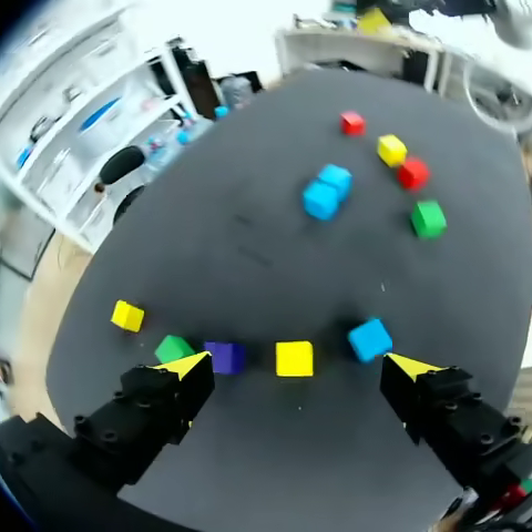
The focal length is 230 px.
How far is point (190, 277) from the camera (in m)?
0.275
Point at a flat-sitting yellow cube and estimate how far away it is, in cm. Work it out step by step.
Pixel: (294, 357)
Opposite edges: (276, 359), (313, 359)
Size in pixels = 313 - 276 = 37 px
Real size ≈ 3.2 cm
Depth = focal length * real size / size in pixels = 230 * 3.2 / 37 = 19.9 cm
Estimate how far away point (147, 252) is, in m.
0.305
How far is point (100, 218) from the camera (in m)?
1.049
